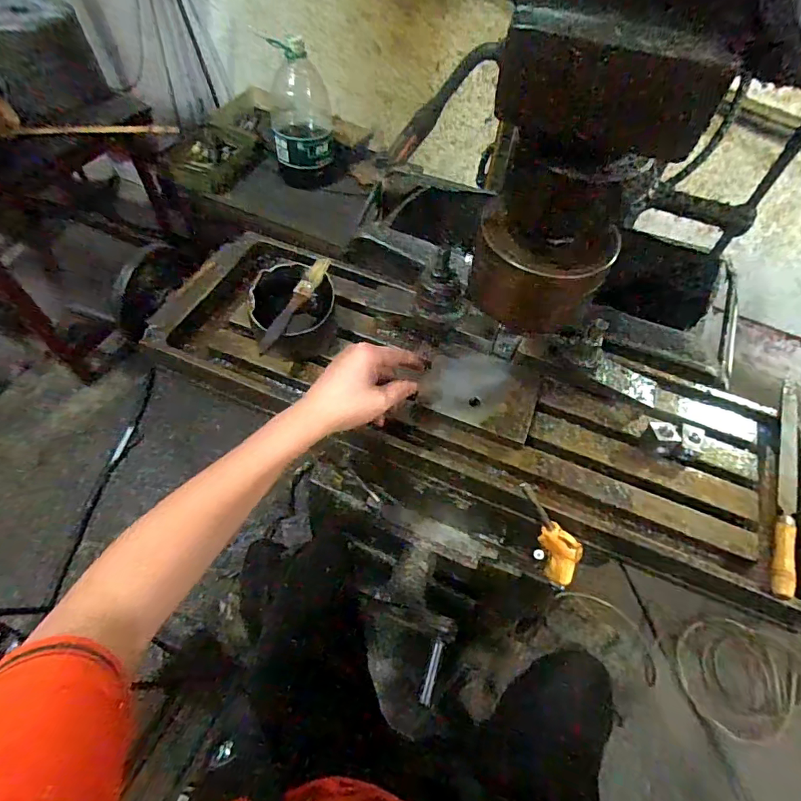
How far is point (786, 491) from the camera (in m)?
0.503
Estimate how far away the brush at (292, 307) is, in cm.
54.6
